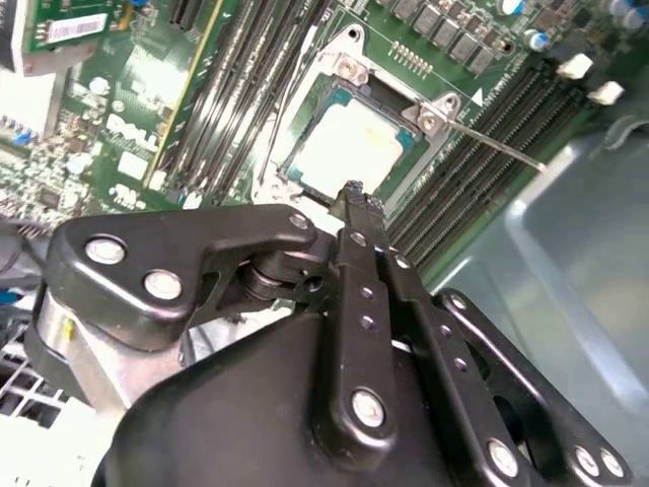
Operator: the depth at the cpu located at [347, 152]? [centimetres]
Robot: Roughly 19.9 centimetres
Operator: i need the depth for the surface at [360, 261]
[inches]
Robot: Roughly 4.3 inches
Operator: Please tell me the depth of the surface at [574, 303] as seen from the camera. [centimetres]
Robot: Roughly 16.1 centimetres
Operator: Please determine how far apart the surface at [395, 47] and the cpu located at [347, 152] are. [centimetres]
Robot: Roughly 5.2 centimetres
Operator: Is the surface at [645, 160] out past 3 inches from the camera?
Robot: Yes
